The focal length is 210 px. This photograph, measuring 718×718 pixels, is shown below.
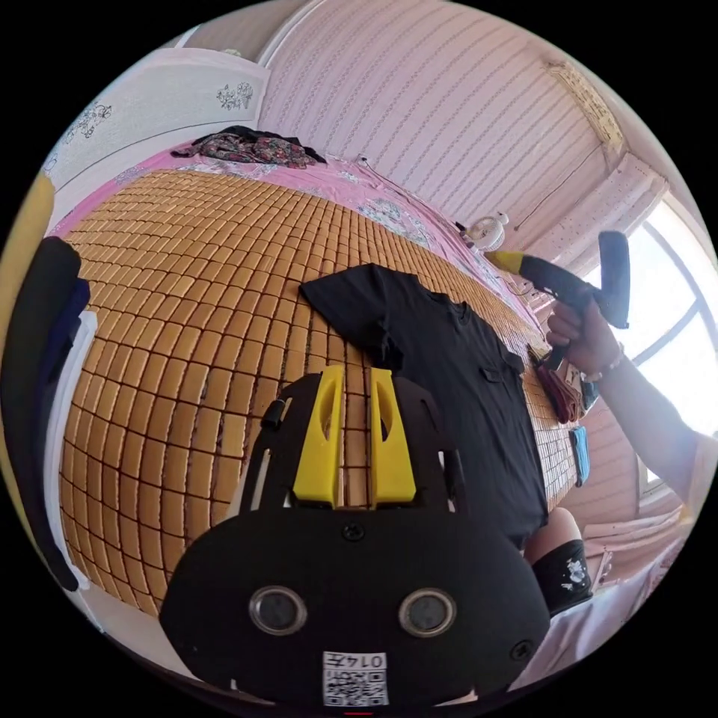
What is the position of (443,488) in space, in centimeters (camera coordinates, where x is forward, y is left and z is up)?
(6.0, -2.7, -4.1)

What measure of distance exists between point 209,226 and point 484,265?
123.2 cm

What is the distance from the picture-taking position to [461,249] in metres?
0.868

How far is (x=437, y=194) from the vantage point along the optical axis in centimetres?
126.4

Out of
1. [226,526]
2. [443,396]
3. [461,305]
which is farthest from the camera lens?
[461,305]

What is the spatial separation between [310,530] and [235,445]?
0.478ft

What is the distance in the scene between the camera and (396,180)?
3.855 feet

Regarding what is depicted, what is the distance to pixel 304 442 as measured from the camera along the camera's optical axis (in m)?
0.075

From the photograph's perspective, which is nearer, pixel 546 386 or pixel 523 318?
pixel 546 386

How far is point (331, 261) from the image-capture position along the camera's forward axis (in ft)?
1.097

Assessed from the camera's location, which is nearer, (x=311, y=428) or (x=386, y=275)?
(x=311, y=428)

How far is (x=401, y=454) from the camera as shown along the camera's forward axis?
73 millimetres

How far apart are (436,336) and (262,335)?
293 millimetres

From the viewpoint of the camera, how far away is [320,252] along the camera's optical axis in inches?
13.07

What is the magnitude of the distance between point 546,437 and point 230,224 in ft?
3.005

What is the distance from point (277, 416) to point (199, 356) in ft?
0.497

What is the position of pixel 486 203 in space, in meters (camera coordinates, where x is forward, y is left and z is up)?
(1.286, -1.050, 1.378)

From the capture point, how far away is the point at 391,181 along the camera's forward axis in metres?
1.085

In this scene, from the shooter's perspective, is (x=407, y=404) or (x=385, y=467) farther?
(x=407, y=404)

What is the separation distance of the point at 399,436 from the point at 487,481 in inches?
12.02

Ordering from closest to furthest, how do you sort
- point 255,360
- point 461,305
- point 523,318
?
point 255,360 → point 461,305 → point 523,318

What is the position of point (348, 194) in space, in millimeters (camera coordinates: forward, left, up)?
(588, 50, 588)

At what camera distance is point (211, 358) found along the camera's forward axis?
0.173 meters
